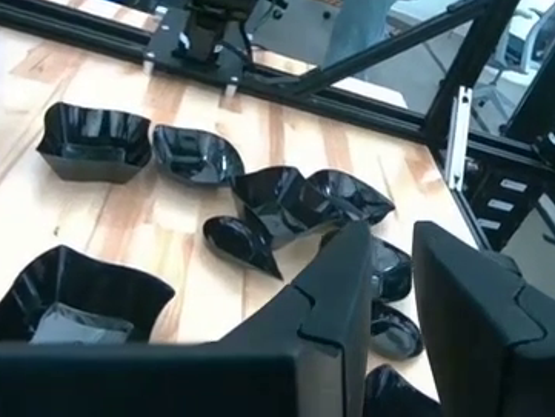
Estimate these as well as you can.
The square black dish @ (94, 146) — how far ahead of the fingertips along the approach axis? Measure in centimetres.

35.4 cm.

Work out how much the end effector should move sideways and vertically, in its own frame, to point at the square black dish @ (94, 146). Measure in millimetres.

256 mm left / 95 mm down.

